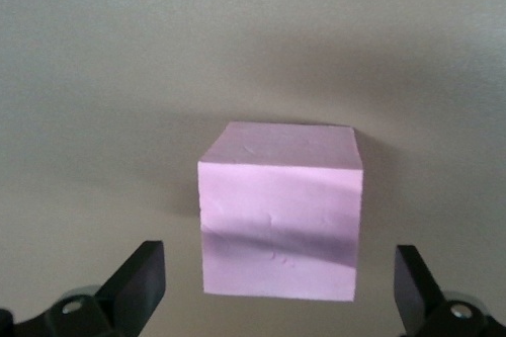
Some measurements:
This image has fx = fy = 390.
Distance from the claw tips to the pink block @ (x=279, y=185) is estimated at 3.8 cm.
